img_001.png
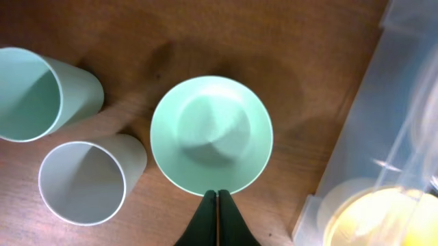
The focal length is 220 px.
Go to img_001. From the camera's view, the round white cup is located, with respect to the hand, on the left.
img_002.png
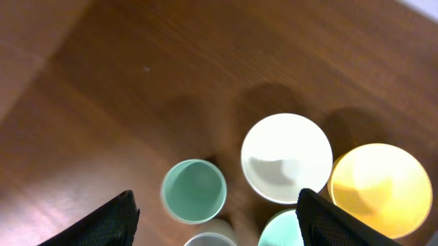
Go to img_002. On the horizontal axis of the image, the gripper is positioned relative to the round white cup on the left.
